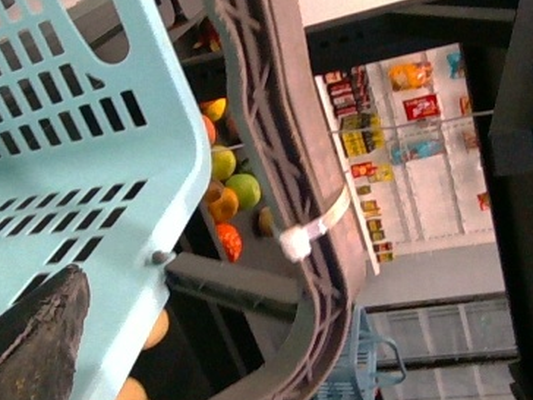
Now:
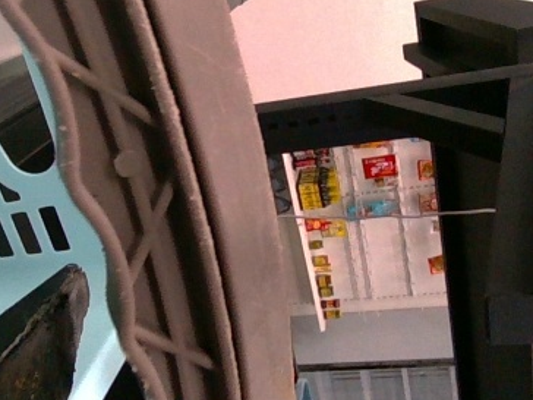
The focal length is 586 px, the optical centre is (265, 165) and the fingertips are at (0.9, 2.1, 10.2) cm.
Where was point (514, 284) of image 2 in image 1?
[514, 122]
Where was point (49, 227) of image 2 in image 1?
[129, 107]
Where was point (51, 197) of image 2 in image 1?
[129, 81]
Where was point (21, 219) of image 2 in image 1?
[107, 103]
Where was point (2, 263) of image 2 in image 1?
[94, 141]
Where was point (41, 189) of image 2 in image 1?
[121, 76]
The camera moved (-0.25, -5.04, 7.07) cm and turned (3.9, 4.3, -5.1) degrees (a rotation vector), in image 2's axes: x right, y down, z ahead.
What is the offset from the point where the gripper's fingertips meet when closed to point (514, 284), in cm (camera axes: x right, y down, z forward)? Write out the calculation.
Match in image 1: (514, 122)
Lens distortion: small
With the camera's turn undone = (514, 122) rotated by (-3.9, -4.3, 5.1) degrees = (464, 182)
Shift in y = 182 - 284 = -102 px
Pixels from centre = 182 - 165 = 17 px
Depth = (focal length × move down - pixels from centre × move ahead) / shift = (586 × (-5.04) - 17 × 7.07) / (-102) = (-2953.44 - 120.19) / (-102) = -3073.63 / (-102) = 30.1 cm
Right of the camera = (x - centre x) × depth / focal length = (514 - 265) × 30.1 / 586 = 12.8 cm
Down from the camera = (y - centre y) × depth / focal length = (284 - 165) × 30.1 / 586 = 6.1 cm
From the fingertips = (right, down, depth) - fingertips = (12.8, 6.1, 30.1) - (0.9, 2.1, 10.2) = (11.9, 4.0, 19.9) cm
If I closed now, would that point be between the fingertips? no
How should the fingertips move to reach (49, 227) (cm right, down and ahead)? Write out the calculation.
Match in image 1: (129, 107)
Lens distortion: small
With the camera's turn undone = (129, 107) rotated by (-3.9, -4.3, 5.1) degrees = (87, 132)
Shift in y = 132 - 227 = -95 px
Pixels from centre = 132 - 165 = -33 px
Depth = (focal length × move down - pixels from centre × move ahead) / shift = (586 × (-5.04) - (-33) × 7.07) / (-95) = (-2953.44 - (-233.31)) / (-95) = -2720.13 / (-95) = 28.6 cm
Right of the camera = (x - centre x) × depth / focal length = (49 - 265) × 28.6 / 586 = -10.5 cm
Down from the camera = (y - centre y) × depth / focal length = (227 - 165) × 28.6 / 586 = 3.0 cm
From the fingertips = (right, down, depth) - fingertips = (-10.5, 3.0, 28.6) - (0.9, 2.1, 10.2) = (-11.4, 0.9, 18.4) cm
If I closed now, would that point be between the fingertips? no
